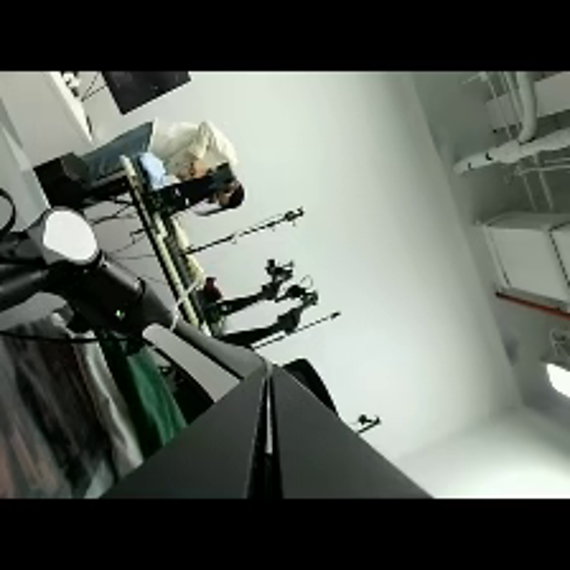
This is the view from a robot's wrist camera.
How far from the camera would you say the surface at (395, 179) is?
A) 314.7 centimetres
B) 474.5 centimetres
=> B)
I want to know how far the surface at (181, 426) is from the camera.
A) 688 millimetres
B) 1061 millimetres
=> B)
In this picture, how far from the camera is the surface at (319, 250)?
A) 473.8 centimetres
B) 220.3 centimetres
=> A)
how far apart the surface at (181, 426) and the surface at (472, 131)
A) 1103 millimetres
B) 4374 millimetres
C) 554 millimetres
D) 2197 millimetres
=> B)
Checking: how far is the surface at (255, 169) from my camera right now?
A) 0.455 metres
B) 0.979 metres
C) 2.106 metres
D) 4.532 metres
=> D)
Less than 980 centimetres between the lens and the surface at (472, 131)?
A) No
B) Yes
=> B)
